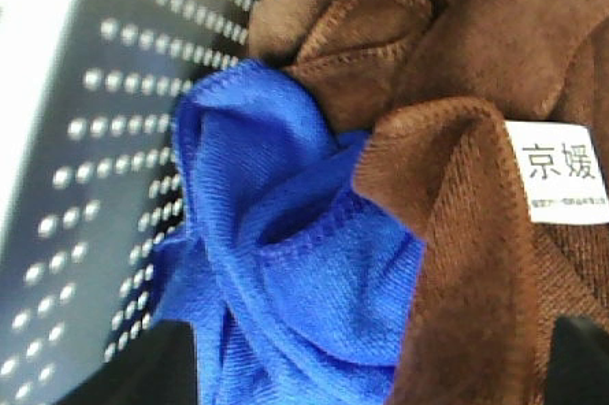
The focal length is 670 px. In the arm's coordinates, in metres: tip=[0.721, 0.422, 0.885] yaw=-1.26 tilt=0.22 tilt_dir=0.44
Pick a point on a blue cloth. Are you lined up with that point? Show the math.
Blue cloth: at (290, 248)
Where the gripper would land: (372, 267)
Offset right in the image ≈ -0.020 m
Offset up in the image ≈ 0.009 m
Image right, in the arm's axes = (cos(yaw), sin(yaw)) = (cos(-1.26), sin(-1.26)) = (0.306, -0.952)
Image up, in the arm's axes = (-sin(yaw), cos(yaw)) = (0.952, 0.306)
Move = offset right · image right + offset up · image up = -0.020 · (0.306, -0.952) + 0.009 · (0.952, 0.306) = (0.002, 0.022) m
New position = tip + move = (0.721, 0.422) + (0.002, 0.022) = (0.723, 0.444) m
Distance to move = √(0.002² + 0.022²) = 0.022 m
Lined up (within 0.02 m)? 0.022 ≥ 0.02, so no
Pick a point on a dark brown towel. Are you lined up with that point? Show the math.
Dark brown towel: at (605, 44)
Where the gripper would land: (372, 267)
Offset right in the image ≈ 0.062 m
Offset up in the image ≈ 0.063 m
Image right, in the arm's axes = (cos(yaw), sin(yaw)) = (cos(-1.26), sin(-1.26)) = (0.306, -0.952)
Image up, in the arm's axes = (-sin(yaw), cos(yaw)) = (0.952, 0.306)
Move = offset right · image right + offset up · image up = 0.062 · (0.306, -0.952) + 0.063 · (0.952, 0.306) = (0.079, -0.040) m
New position = tip + move = (0.721, 0.422) + (0.079, -0.040) = (0.800, 0.382) m
Distance to move = √(0.079² + (-0.040)²) = 0.089 m
Lined up (within 0.02 m)? 0.089 ≥ 0.02, so no
